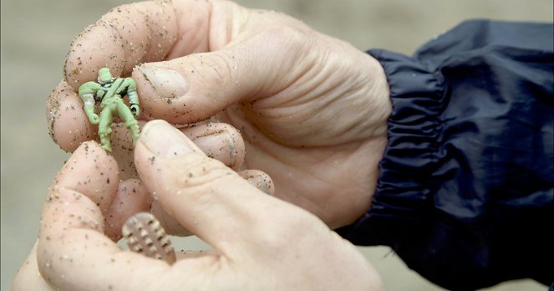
At its longest, the green plastic figurine at (x=111, y=104) measures roughly 1 in.
Between the gathered fabric cuff at (x=404, y=153) and the green plastic figurine at (x=111, y=104), the one more in the foreground is the green plastic figurine.
The distance from the green plastic figurine at (x=111, y=104) to the gathered fabric cuff at (x=404, y=153) is 5 in.
